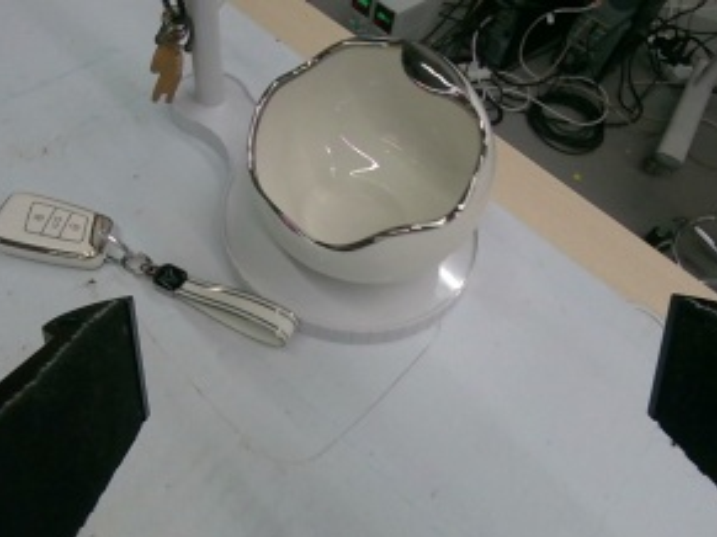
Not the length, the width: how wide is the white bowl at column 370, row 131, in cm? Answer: 12.7 cm
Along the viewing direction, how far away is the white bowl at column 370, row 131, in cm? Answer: 32.6 cm
